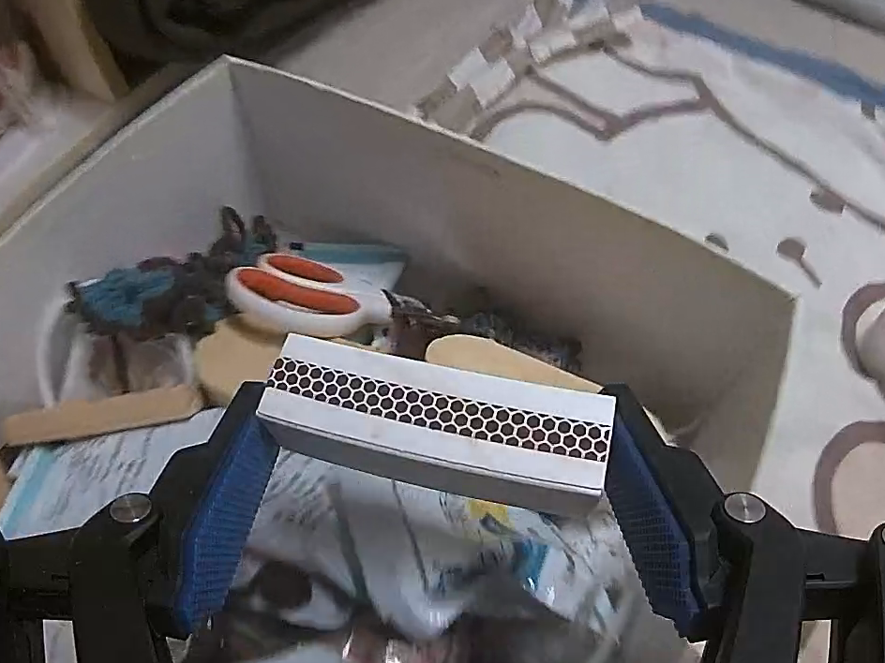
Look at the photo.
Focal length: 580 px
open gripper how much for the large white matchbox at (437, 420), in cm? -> 2.3cm
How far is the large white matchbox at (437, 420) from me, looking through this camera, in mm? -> 98mm
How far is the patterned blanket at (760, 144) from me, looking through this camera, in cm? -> 35.4cm
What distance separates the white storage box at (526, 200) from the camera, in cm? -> 20.9cm
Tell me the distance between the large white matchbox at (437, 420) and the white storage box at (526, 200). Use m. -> 0.125m
